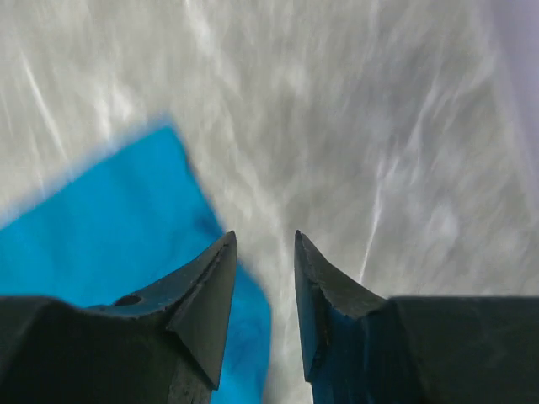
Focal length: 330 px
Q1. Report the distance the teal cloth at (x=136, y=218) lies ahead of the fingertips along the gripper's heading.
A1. About 0.036 m

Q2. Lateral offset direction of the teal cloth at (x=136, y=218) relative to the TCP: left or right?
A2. Left

